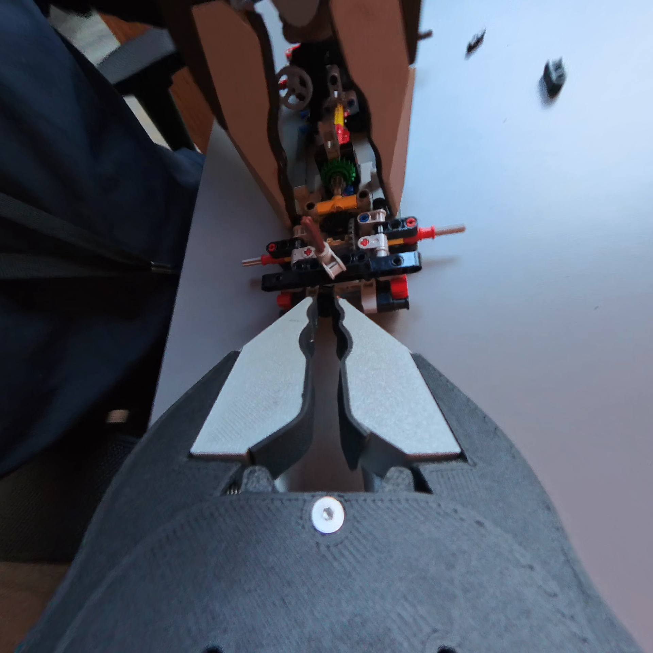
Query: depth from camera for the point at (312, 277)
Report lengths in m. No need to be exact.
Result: about 0.14 metres
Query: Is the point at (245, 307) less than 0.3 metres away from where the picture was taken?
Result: yes
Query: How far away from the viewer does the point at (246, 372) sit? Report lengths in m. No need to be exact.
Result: about 0.09 metres
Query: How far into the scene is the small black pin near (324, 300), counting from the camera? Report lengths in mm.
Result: about 149 millimetres
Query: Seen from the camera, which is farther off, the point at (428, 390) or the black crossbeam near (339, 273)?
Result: the black crossbeam near (339, 273)
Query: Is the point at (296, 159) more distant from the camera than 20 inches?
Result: no
